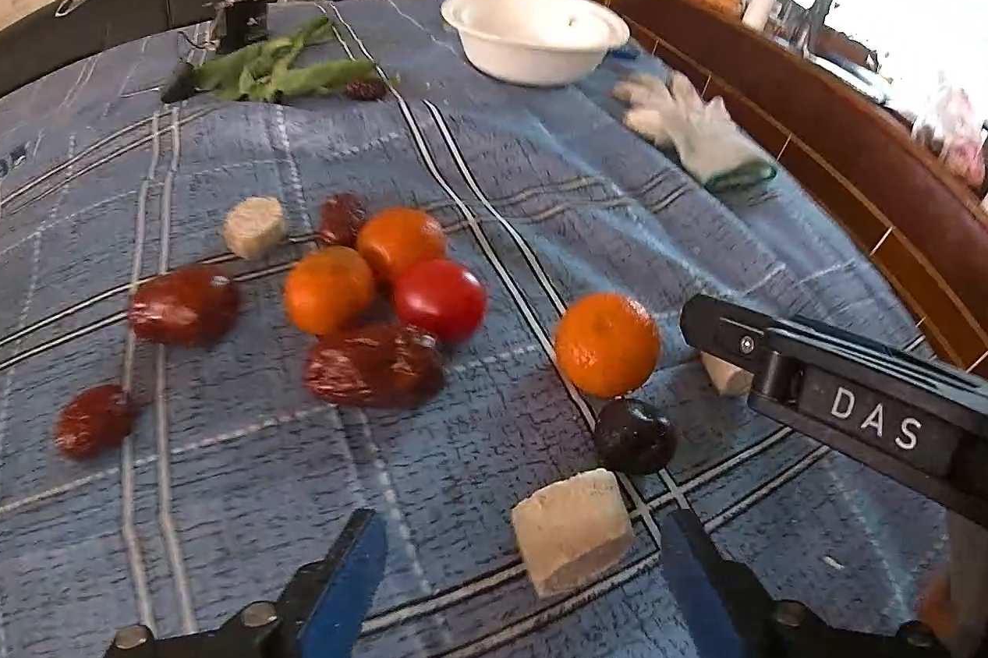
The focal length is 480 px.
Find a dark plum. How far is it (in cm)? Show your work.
Pixel: (635, 438)
Opposite edges: (625, 475), (645, 402)
Apparent span = √((645 - 625)² + (475 - 402)²) = 76 px
Physical span ≈ 2.4 cm
Distance = focal length · physical span / apparent span = 480 · 2.4 / 76 = 15.2 cm
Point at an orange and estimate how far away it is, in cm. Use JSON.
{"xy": [607, 344], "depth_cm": 15.1}
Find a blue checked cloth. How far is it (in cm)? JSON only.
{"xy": [447, 122], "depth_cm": 23.3}
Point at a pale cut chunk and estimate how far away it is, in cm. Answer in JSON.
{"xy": [571, 542], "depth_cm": 11.1}
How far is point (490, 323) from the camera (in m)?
0.178
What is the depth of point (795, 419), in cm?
9.1
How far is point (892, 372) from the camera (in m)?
0.075
